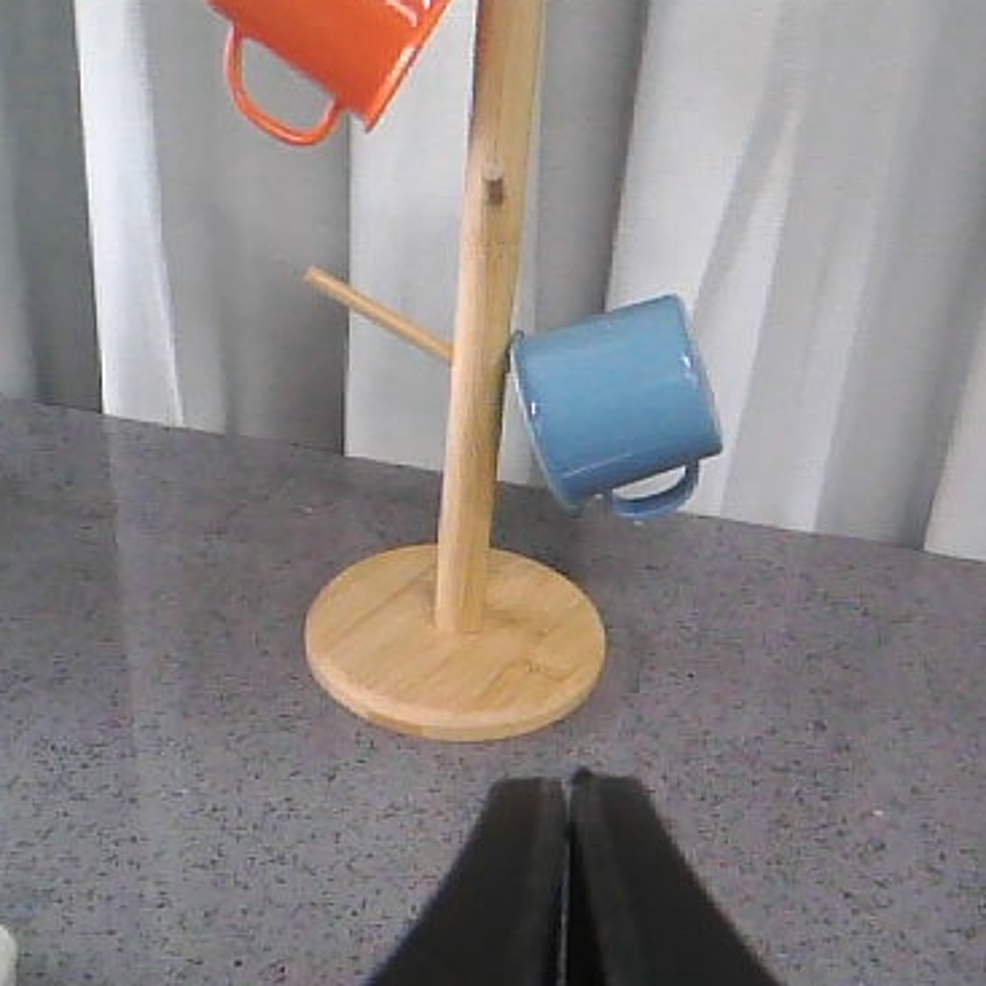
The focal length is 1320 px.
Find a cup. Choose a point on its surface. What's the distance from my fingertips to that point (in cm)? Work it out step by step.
Where the fingertips would meet: pixel (594, 917), depth ≈ 11.7 cm
Cup: pixel (613, 390), depth ≈ 49.0 cm
Forward = object depth - fingertip depth = 49.0 - 11.7 = 37.3 cm
Right of the fingertips ≈ 1.7 cm
Down from the fingertips ≈ -9.3 cm
Straight-line distance = √(forward² + right² + down²) = √(37.3² + 1.7² + (-9.3)²) = 38.5 cm
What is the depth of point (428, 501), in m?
0.690
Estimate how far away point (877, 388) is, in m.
0.668
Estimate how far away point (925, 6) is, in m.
0.564
